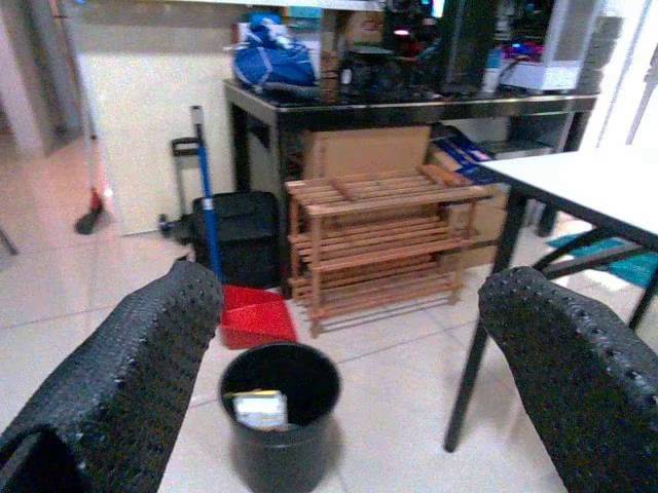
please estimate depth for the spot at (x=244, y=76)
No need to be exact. approx. 146 cm
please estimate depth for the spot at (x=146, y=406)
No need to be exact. approx. 7 cm
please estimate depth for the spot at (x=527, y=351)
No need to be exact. approx. 9 cm
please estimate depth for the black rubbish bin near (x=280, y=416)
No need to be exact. approx. 86 cm
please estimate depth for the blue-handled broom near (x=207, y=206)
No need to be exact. approx. 112 cm
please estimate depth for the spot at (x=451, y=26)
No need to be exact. approx. 126 cm
